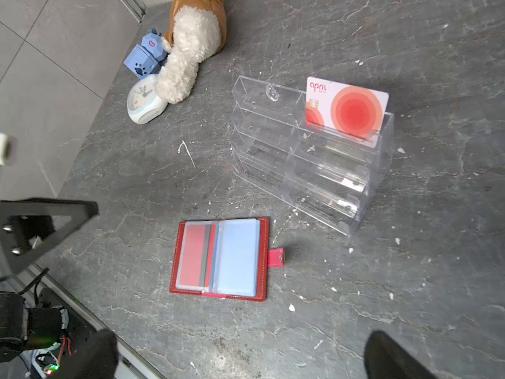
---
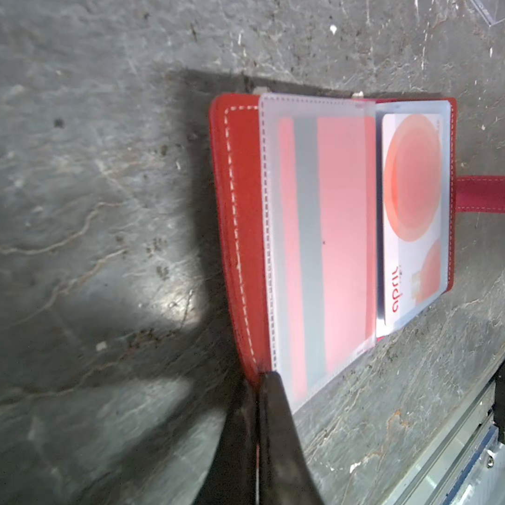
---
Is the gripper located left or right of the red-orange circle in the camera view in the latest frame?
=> Left.
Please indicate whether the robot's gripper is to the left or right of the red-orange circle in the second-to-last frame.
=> Left.
